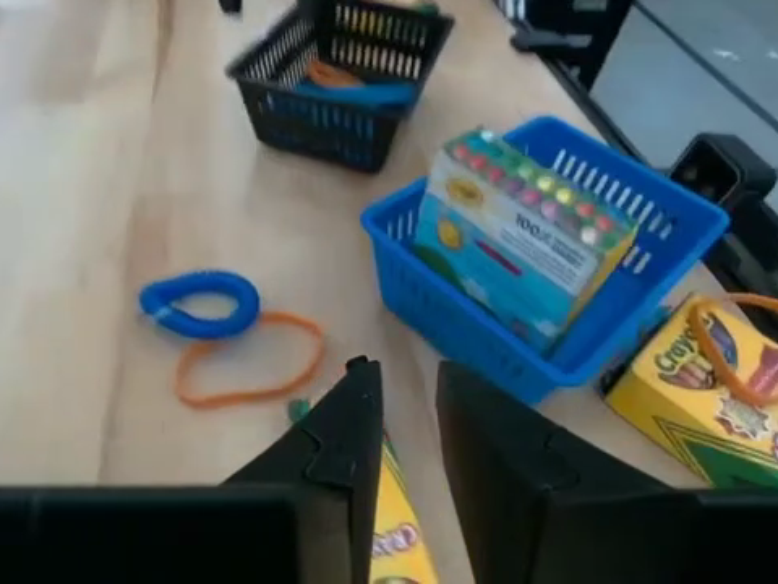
Query: The blue slotted plastic basket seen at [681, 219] right of the gripper?
A) No B) Yes
Result: B) Yes
Query: The box seen at [519, 237] right of the gripper?
A) Yes B) No
Result: A) Yes
Query: How far up or down in the gripper frame must the TCP shift to be aligned with the box seen at [519, 237]? Roughly is fine.
Result: 1 cm up.
Query: how much further does the gripper need to advance to be level with the box seen at [519, 237]
A) 9 cm B) 13 cm
Result: A) 9 cm
Query: What's the along-axis gap between the gripper tips and the blue slotted plastic basket?
A) 36 cm B) 17 cm C) 4 cm D) 8 cm
Result: B) 17 cm
